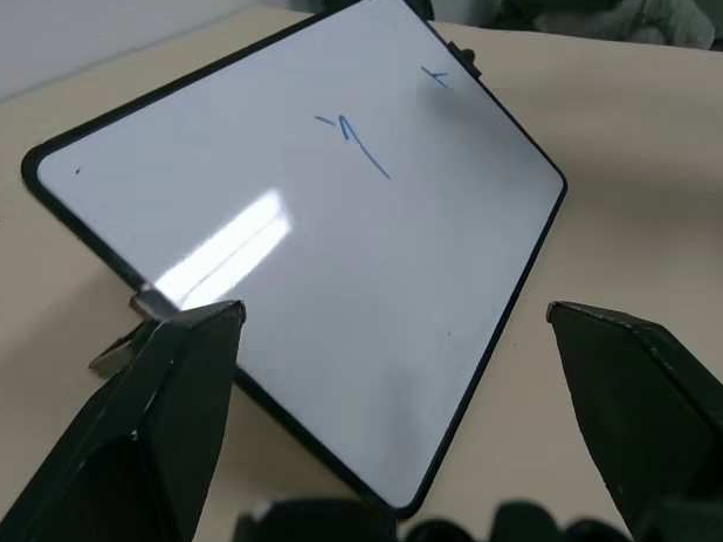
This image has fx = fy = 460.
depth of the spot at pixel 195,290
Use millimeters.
about 167 millimeters
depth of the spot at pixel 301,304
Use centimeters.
about 18.8 centimeters
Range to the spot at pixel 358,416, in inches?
about 7.2 inches
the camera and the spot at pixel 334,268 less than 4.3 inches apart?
no
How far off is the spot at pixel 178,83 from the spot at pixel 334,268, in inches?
about 4.0 inches
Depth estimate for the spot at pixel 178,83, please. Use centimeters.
about 19.3 centimeters
